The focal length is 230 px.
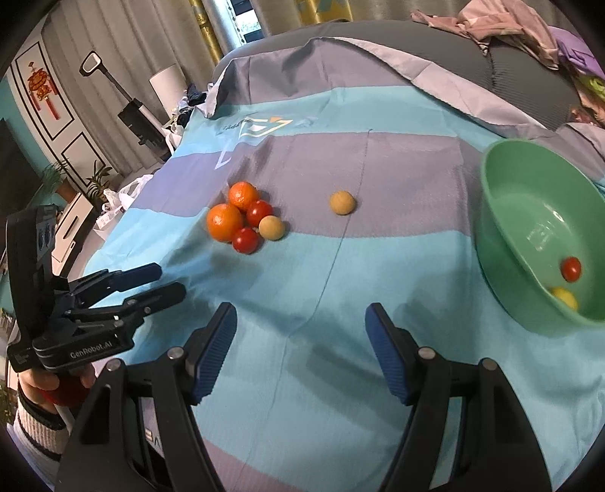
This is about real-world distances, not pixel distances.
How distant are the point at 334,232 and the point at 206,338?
0.179m

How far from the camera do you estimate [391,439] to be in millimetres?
104

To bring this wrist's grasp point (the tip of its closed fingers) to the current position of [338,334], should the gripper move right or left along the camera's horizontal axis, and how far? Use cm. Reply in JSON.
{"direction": "right", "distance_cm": 2.6}

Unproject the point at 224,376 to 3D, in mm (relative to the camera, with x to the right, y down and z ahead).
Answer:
(-65, 106, 163)

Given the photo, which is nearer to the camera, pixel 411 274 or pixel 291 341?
pixel 291 341

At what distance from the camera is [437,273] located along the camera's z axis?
0.159 m

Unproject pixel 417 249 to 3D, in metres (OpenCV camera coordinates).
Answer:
(0.097, 0.002, 0.183)

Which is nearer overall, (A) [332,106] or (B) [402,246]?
(B) [402,246]

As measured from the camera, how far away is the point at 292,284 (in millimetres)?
214

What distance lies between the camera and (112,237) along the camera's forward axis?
1.186 ft

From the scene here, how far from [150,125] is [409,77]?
134.9 centimetres

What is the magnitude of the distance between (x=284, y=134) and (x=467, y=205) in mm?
284

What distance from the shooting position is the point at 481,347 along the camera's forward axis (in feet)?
0.421

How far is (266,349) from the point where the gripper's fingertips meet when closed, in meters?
0.056

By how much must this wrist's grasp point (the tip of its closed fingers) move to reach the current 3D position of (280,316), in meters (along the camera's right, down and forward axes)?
(-0.021, 0.021, 0.058)

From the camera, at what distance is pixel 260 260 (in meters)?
0.242

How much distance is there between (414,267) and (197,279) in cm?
20.4

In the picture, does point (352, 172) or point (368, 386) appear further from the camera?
point (352, 172)

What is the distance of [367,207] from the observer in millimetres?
239

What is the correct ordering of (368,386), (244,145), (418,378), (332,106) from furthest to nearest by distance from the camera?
(332,106), (244,145), (368,386), (418,378)

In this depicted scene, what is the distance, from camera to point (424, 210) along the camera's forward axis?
201 mm

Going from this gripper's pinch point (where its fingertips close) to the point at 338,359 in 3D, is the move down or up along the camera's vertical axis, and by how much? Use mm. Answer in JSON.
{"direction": "down", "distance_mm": 37}

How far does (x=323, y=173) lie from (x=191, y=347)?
26.2 centimetres

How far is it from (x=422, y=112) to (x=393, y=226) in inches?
11.71

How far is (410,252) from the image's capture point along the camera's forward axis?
18.6cm

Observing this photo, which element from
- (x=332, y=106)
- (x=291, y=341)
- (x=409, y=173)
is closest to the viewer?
(x=291, y=341)

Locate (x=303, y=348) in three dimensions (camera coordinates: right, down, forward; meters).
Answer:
(0.000, 0.068, 0.148)
